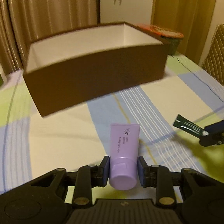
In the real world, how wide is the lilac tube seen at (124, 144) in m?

0.028

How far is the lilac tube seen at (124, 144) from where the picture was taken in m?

0.153

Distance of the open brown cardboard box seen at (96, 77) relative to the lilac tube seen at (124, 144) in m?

0.191

